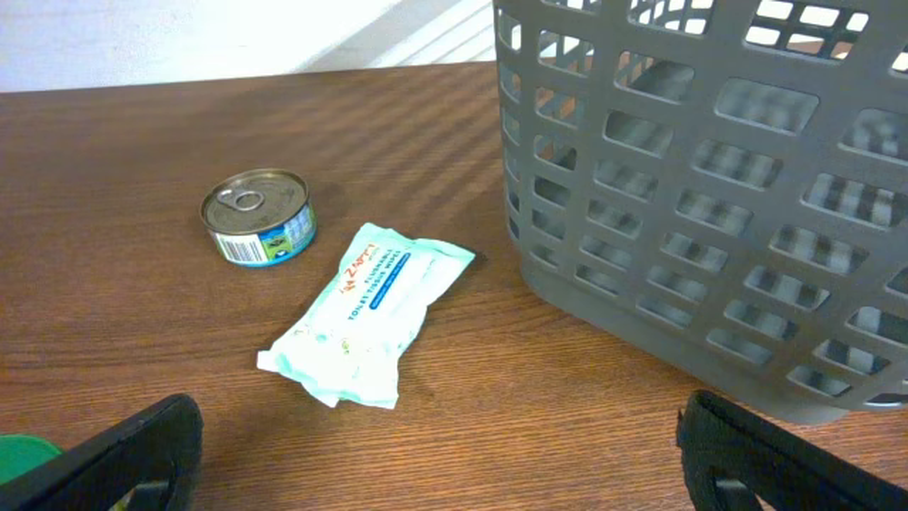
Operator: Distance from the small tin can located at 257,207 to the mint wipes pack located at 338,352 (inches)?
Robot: 5.5 inches
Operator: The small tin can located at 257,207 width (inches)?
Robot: 2.8 inches
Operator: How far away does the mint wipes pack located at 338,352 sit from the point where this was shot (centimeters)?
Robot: 24.7 centimeters
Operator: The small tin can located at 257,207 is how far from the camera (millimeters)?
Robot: 324 millimeters
